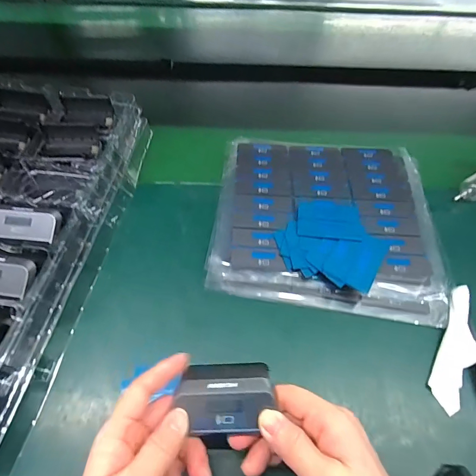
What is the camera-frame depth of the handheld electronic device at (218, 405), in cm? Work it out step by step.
Edge pixels: (173, 404), (277, 405)
Physical size parallel to the image plane ≈ 7.4 cm
Apparent size = √((277 - 173)² + (405 - 404)²) = 104 px
Focal length ≈ 320 px
Distance = focal length × physical size / apparent size = 320 × 7.4 / 104 = 22.8 cm
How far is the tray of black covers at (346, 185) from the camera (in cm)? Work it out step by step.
Edge pixels: (205, 263), (443, 263)
Physical size parallel to the image plane ≈ 30.0 cm
Apparent size = 443 - 205 = 238 px
Distance = focal length × physical size / apparent size = 320 × 30.0 / 238 = 40.3 cm
